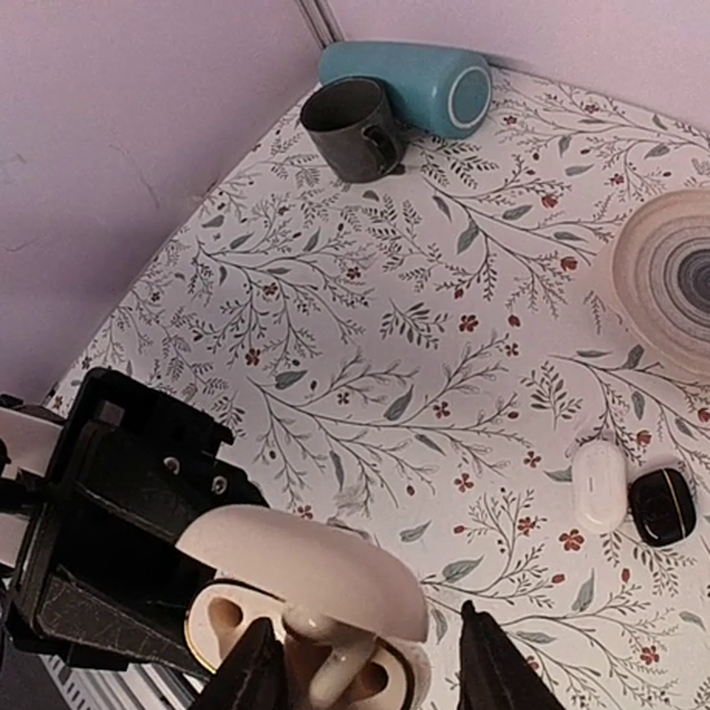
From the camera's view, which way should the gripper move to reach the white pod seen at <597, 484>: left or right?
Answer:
Right.
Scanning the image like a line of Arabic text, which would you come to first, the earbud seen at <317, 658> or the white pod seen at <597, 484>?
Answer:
The white pod.
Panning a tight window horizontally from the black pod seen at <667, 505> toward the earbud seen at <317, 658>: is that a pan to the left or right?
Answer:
Left.
